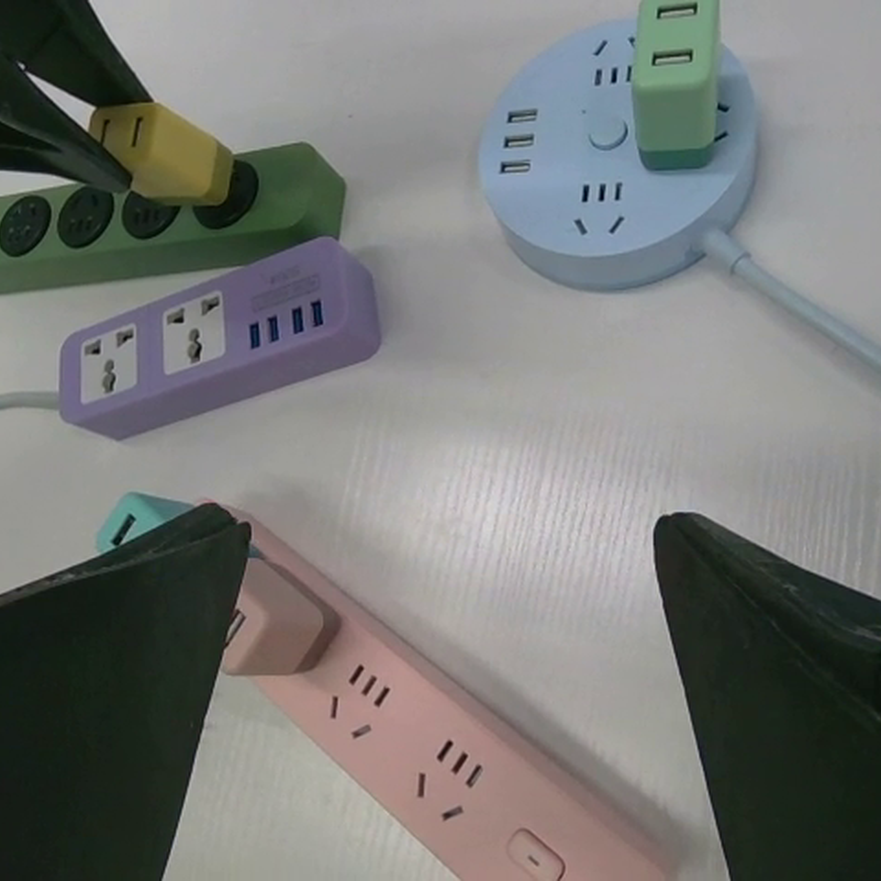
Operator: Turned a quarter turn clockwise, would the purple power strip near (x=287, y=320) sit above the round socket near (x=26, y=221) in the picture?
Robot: no
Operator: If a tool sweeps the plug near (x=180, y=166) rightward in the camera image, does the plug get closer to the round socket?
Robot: no
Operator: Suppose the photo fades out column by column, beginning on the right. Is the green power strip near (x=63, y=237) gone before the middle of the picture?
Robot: no
